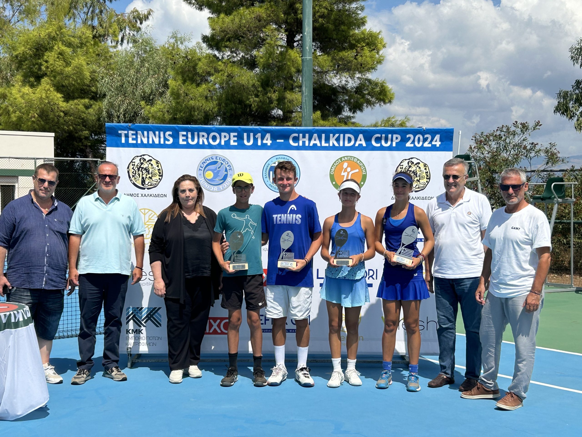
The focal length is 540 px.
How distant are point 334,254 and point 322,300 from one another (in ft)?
2.72

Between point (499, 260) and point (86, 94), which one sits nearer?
point (499, 260)

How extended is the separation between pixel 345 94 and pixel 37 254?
44.1 ft

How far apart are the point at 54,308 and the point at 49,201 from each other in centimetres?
100

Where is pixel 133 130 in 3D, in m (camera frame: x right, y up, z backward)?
(-1.61, 0.90, -5.48)

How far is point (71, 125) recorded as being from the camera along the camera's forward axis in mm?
25250

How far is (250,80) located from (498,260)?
11953mm

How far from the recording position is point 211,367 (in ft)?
18.4

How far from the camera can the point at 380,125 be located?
15586 millimetres

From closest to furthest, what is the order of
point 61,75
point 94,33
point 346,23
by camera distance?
point 346,23 < point 61,75 < point 94,33

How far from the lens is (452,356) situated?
508cm

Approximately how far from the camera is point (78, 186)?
60.1 ft

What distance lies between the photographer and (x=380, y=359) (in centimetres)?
591

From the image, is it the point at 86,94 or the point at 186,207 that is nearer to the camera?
the point at 186,207

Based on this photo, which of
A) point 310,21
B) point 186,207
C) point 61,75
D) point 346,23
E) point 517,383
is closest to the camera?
point 517,383

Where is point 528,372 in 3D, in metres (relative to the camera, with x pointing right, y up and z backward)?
(1.94, -1.26, -4.37)

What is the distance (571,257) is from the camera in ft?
37.7

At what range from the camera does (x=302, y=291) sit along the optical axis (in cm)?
495

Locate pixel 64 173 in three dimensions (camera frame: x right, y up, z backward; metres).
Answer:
(-6.51, 1.30, -15.41)

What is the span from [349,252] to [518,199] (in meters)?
1.50

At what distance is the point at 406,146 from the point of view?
559 centimetres

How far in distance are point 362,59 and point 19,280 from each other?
12.9 metres

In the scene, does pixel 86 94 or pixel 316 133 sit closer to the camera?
pixel 316 133
